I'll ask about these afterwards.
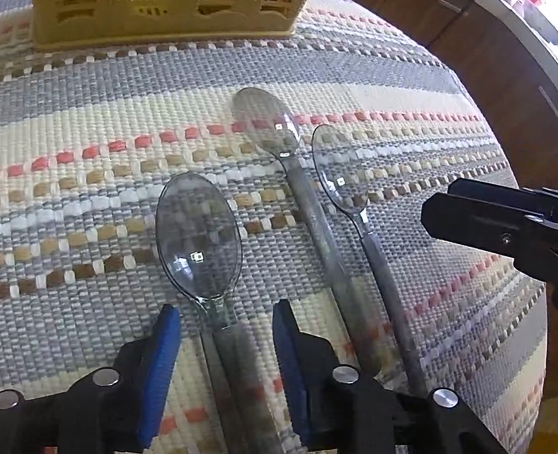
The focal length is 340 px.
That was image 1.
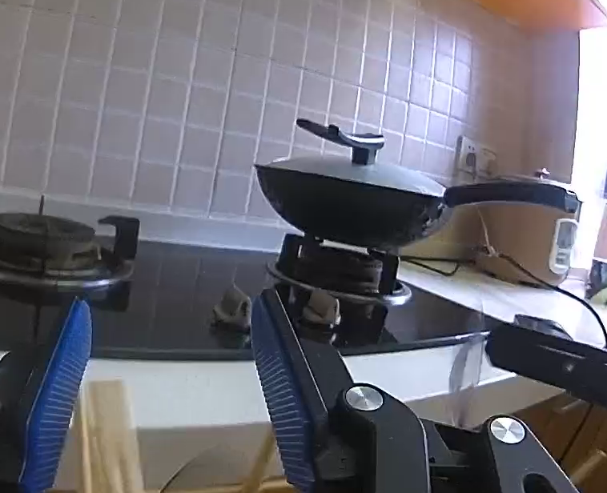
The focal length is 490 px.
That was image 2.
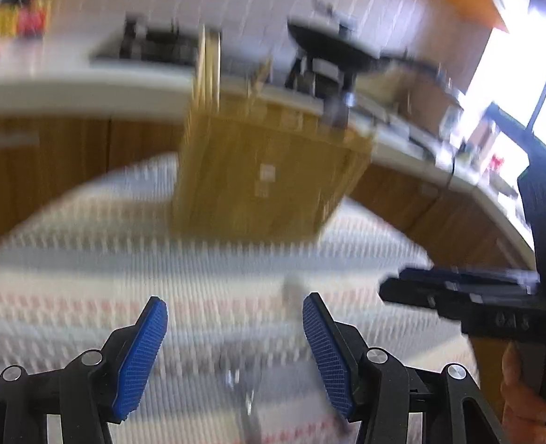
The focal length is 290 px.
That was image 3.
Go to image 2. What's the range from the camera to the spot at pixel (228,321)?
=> Somewhere near 43.6 cm.
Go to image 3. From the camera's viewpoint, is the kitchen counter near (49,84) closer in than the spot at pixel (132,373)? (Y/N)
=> N.
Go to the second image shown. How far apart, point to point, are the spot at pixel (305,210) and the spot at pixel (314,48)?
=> Roughly 45.7 cm in a straight line.
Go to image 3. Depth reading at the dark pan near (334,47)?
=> Estimated at 59.1 cm.
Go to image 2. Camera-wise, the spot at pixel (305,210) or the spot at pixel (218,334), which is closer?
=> It's the spot at pixel (218,334).
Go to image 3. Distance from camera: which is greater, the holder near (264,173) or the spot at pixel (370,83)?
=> The spot at pixel (370,83), I'd say.
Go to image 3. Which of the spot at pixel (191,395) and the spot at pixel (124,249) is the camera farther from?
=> the spot at pixel (124,249)
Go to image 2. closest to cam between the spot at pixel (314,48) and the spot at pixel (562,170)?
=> The spot at pixel (314,48) is nearer.
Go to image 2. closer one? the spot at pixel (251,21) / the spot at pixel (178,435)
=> I'd say the spot at pixel (178,435).
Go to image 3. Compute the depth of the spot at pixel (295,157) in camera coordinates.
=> Maybe 25.6 cm.
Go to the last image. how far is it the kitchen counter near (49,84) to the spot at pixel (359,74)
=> I get 69.3 cm.
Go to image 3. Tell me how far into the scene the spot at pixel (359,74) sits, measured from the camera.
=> 66.6 cm from the camera.
